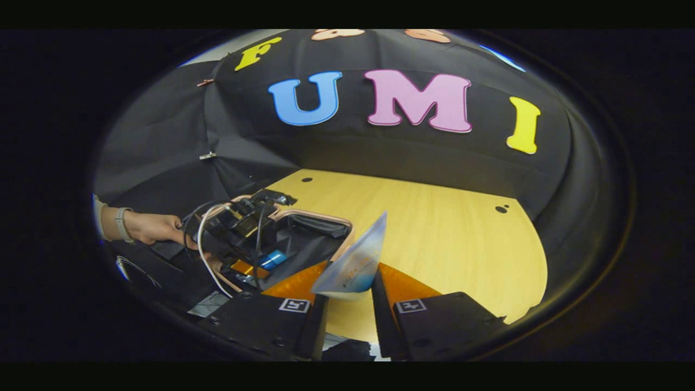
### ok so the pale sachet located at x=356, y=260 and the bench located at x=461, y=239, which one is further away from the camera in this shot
bench

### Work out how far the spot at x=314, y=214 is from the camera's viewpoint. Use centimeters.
43.2

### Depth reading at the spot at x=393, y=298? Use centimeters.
8.5

